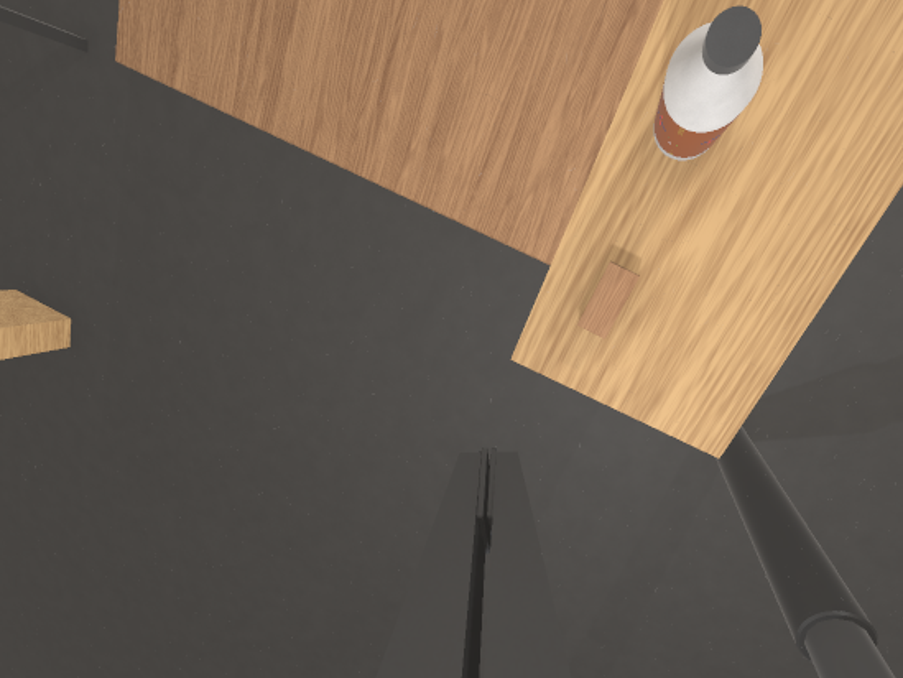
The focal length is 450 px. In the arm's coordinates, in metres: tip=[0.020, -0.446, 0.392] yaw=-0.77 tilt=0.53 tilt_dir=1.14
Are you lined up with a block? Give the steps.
Block: pixel (607, 300)
Going straight down, the gripper lands at: (595, 293)
Error right in the picture ≈ 0.013 m
Error up in the picture ≈ -0.008 m
Picture right, in the arm's axes = (cos(yaw), sin(yaw)) = (cos(-0.77), sin(-0.77)) = (0.718, -0.696)
Picture up, in the arm's axes = (-sin(yaw), cos(yaw)) = (0.696, 0.718)
Move = error right × picture right + error up × picture up = 0.013 × (0.718, -0.696) + (-0.008) × (0.696, 0.718) = (0.004, -0.015) m
Goal = tip + move = (0.020, -0.446) + (0.004, -0.015) = (0.024, -0.461) m
Distance to move = √(0.004² + (-0.015)²) = 0.016 m
Lined up (within 0.02 m)? 0.016 < 0.02, so yes
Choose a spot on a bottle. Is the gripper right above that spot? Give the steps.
Bottle: pixel (709, 83)
Going straight down, the gripper lands at: (595, 293)
Error right in the picture ≈ 0.080 m
Error up in the picture ≈ 0.147 m
Picture right, in the arm's axes = (cos(yaw), sin(yaw)) = (cos(-0.77), sin(-0.77)) = (0.718, -0.696)
Picture up, in the arm's axes = (-sin(yaw), cos(yaw)) = (0.696, 0.718)
Move = error right × picture right + error up × picture up = 0.080 × (0.718, -0.696) + 0.147 × (0.696, 0.718) = (0.160, 0.050) m
Goal = tip + move = (0.020, -0.446) + (0.160, 0.050) = (0.180, -0.396) m
Distance to move = √(0.160² + 0.050²) = 0.168 m
Lined up (within 0.02 m)? 0.168 ≥ 0.02, so no
